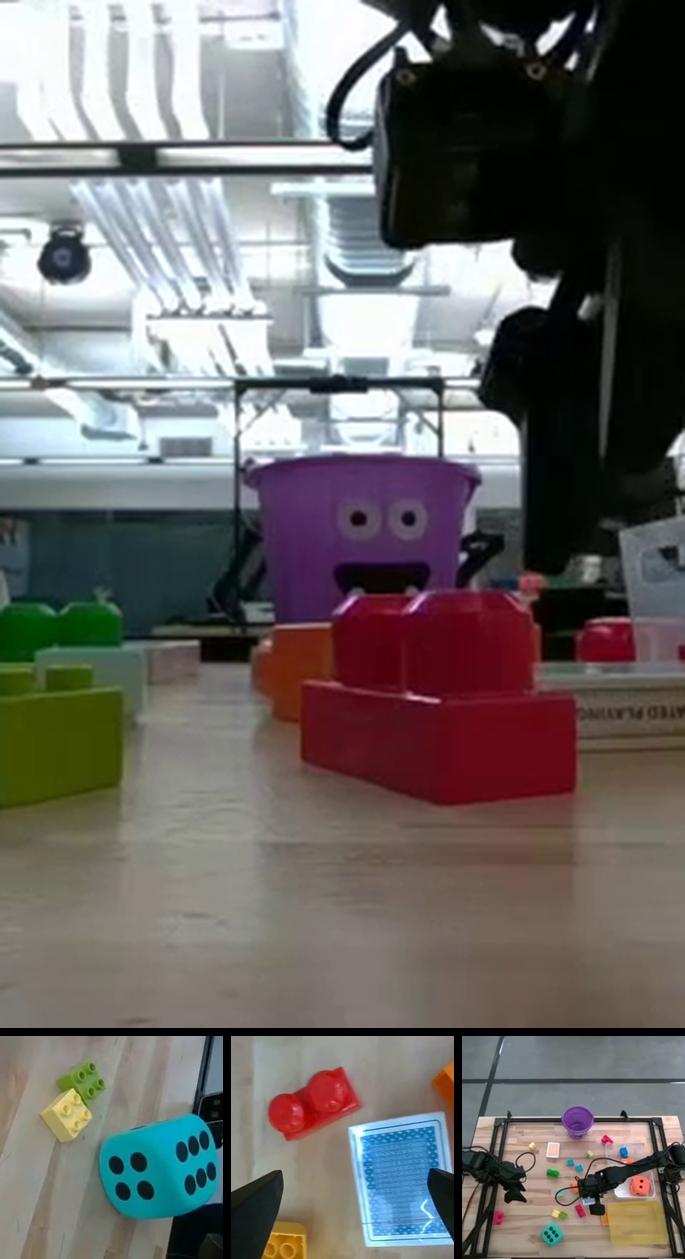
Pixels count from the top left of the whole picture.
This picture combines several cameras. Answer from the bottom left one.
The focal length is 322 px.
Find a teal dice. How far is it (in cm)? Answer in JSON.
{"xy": [161, 1164], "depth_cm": 25.6}
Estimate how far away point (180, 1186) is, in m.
0.258
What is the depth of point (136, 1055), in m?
0.358
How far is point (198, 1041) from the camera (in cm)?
44.3
